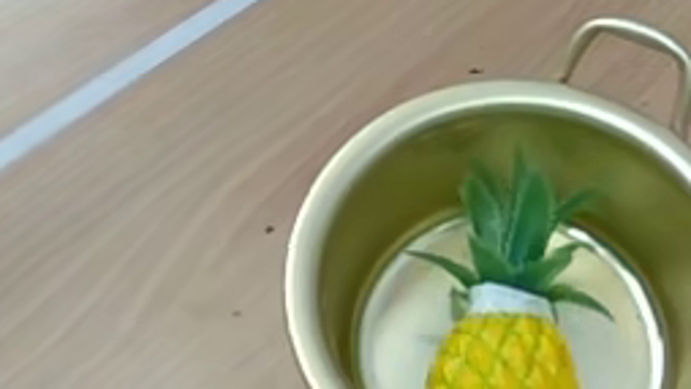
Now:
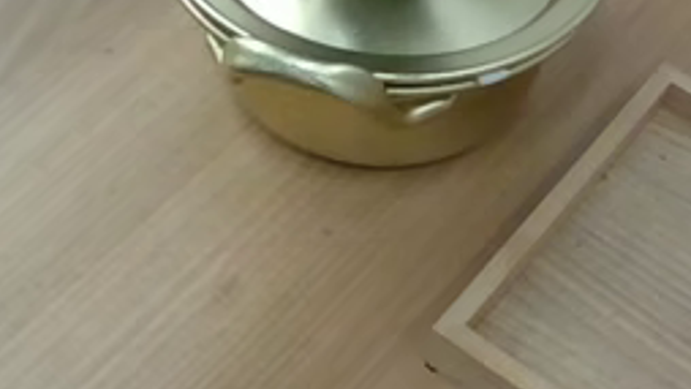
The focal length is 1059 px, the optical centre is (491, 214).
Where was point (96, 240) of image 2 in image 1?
out of view
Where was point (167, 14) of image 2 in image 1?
hidden
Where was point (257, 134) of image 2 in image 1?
out of view
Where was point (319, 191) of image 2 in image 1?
out of view
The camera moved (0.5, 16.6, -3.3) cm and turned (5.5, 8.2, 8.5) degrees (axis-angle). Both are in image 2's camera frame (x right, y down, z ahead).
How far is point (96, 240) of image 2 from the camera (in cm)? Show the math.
Match in image 1: out of view, so can't triangulate
Depth by eye: about 37.8 cm
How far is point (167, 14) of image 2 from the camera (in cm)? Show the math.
Match in image 1: hidden, so can't triangulate
Depth by eye: about 44.7 cm
